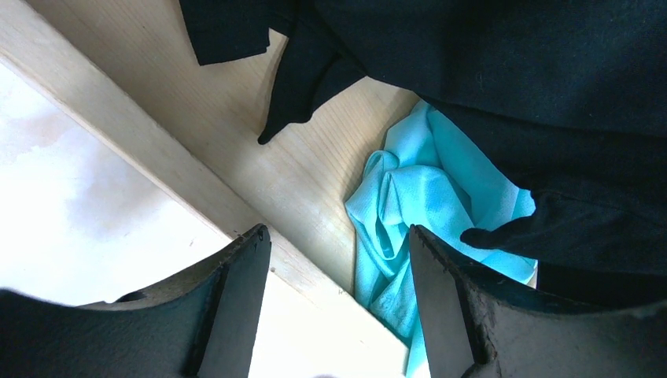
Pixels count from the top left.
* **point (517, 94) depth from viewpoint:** 5.4 in
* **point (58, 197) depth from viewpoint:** 5.7 in
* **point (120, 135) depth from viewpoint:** 4.7 in
